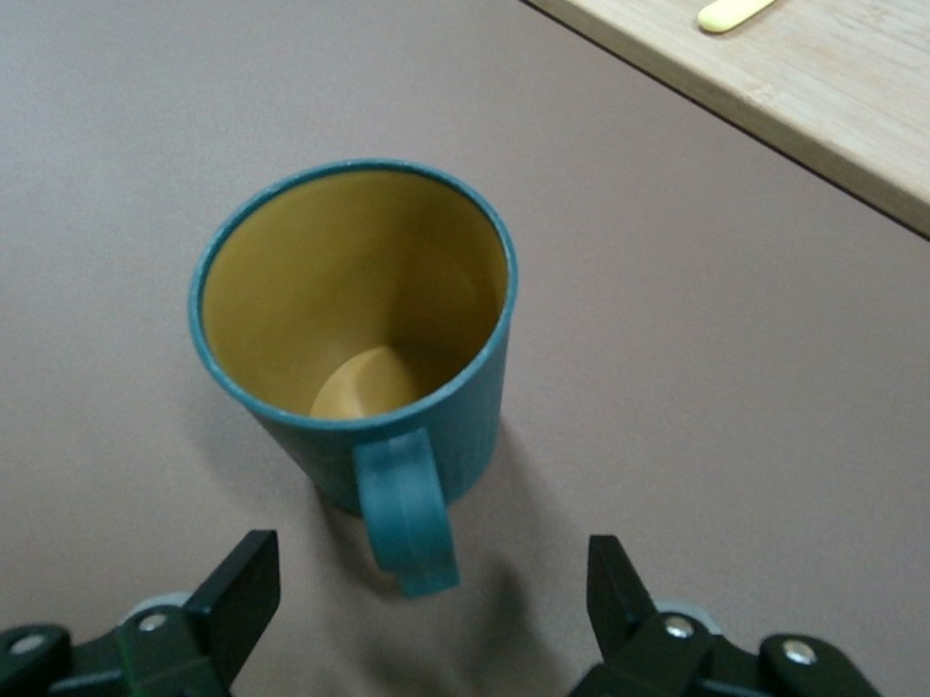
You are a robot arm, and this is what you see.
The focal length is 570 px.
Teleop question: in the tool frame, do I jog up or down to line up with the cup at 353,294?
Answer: up
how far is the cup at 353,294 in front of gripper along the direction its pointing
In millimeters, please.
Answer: 47 millimeters
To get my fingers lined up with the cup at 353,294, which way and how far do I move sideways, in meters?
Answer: left by 0.032 meters
